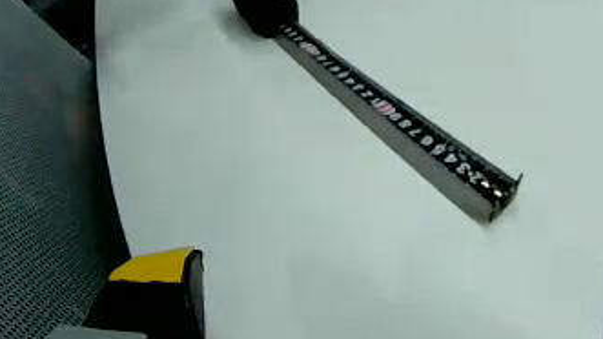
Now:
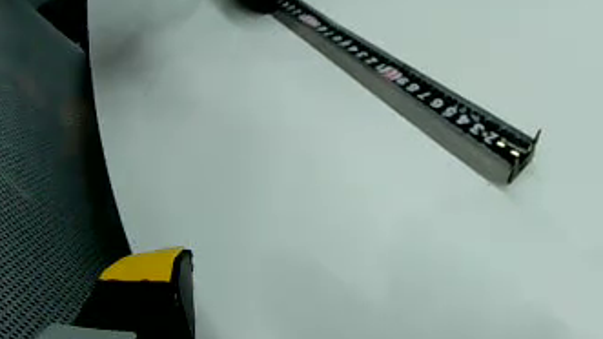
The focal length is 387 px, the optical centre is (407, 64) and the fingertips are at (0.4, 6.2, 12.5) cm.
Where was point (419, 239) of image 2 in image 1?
[404, 270]
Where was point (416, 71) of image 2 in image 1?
[408, 107]
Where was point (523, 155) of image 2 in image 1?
[505, 196]
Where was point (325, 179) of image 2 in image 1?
[317, 208]
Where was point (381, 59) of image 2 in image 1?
[376, 92]
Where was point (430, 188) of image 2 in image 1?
[416, 223]
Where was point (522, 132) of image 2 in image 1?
[506, 173]
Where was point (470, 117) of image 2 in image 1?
[458, 156]
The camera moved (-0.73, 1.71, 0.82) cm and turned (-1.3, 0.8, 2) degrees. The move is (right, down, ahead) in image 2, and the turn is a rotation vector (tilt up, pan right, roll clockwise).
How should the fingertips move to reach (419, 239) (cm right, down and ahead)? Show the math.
In image 1: (404, 270)
Lens distortion: too large to triangulate
Depth by eye ≈ 16.9 cm
Right of the camera ≈ 0.6 cm
Down from the camera ≈ 8.2 cm
From the fingertips = (right, down, depth) - fingertips = (0.6, 8.2, 16.9) - (0.4, 6.2, 12.5) = (0.2, 2.0, 4.4) cm
Between the fingers? no
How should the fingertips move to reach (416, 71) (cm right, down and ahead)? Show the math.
In image 1: (408, 107)
Lens distortion: small
With the camera's turn undone = (408, 107) rotated by (1.3, -0.8, -2) degrees = (404, 98)
Shift in y = 98 - 71 = 27 px
Pixels from centre = 98 - 64 = 34 px
Depth = (focal length * move down - pixels from centre * move ahead) / shift = (387 * 1.71 - 34 * 0.82) / 27 = (661.77 - 27.88) / 27 = 633.89 / 27 = 23.5 cm
Right of the camera = (x - centre x) * depth / focal length = (416 - 407) * 23.5 / 387 = 0.5 cm
Down from the camera = (y - centre y) * depth / focal length = (71 - 64) * 23.5 / 387 = 0.4 cm
From the fingertips = (right, down, depth) - fingertips = (0.5, 0.4, 23.5) - (0.4, 6.2, 12.5) = (0.1, -5.8, 11.0) cm
Between the fingers? no
